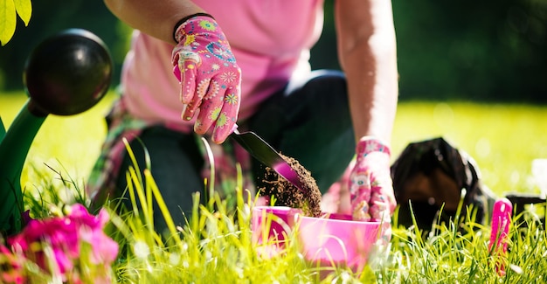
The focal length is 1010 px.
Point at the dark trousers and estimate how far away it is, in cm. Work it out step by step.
Position in the image: (278, 123)
Edges: (117, 186), (348, 113)
Apparent size = sqrt((348 - 117)^2 + (186 - 113)^2) = 242 px
Physical size: about 47.6 cm
Distance = focal length * physical size / apparent size = 1010 * 47.6 / 242 = 198.7 cm
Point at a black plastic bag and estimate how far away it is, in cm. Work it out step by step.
Position in the image: (438, 184)
Edges: (391, 168), (492, 204)
Apparent size = sqrt((492 - 391)^2 + (204 - 168)^2) = 107 px
Physical size: about 20.8 cm
Distance = focal length * physical size / apparent size = 1010 * 20.8 / 107 = 196.3 cm
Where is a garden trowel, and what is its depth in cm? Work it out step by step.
Position in the image: (267, 155)
Edges: (234, 129), (305, 187)
Apparent size = sqrt((305 - 234)^2 + (187 - 129)^2) = 92 px
Physical size: about 13.3 cm
Distance = focal length * physical size / apparent size = 1010 * 13.3 / 92 = 146.0 cm
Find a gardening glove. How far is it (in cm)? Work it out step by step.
Position in the image: (207, 76)
Edges: (195, 16), (220, 142)
Apparent size = sqrt((220 - 195)^2 + (142 - 16)^2) = 128 px
Physical size: about 18.6 cm
Distance = focal length * physical size / apparent size = 1010 * 18.6 / 128 = 146.8 cm
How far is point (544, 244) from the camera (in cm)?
157.0
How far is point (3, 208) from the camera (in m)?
1.478
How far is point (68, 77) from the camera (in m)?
1.493
